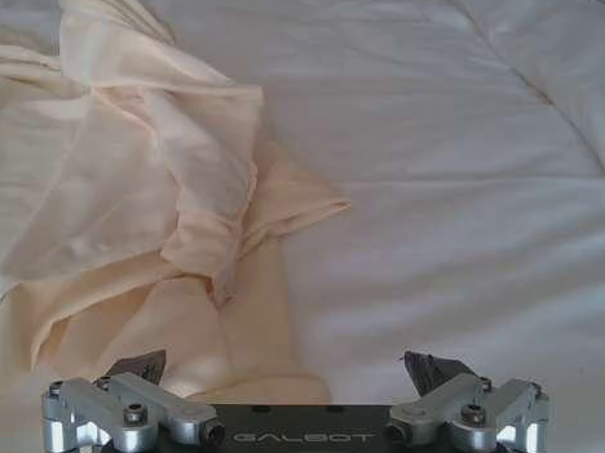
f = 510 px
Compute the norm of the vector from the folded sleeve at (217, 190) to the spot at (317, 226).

7.8 cm

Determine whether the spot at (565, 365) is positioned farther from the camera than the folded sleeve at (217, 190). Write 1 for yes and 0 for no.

0

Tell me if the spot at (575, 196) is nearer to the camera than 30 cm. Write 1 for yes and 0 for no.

0

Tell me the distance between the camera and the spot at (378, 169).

44.0 cm

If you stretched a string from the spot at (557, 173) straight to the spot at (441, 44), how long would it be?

35.2 cm

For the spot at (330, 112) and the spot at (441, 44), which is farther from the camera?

The spot at (441, 44)

